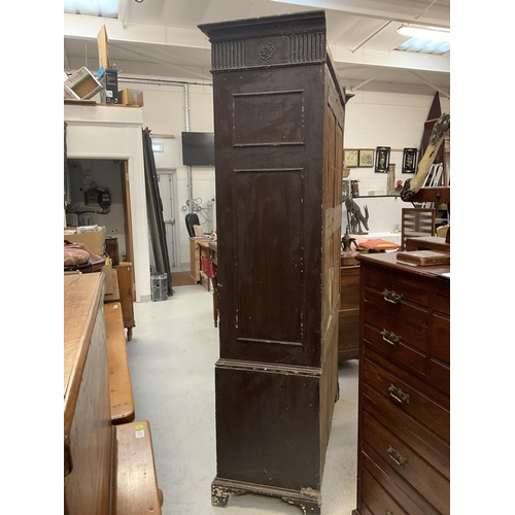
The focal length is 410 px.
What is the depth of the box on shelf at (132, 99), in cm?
566.0
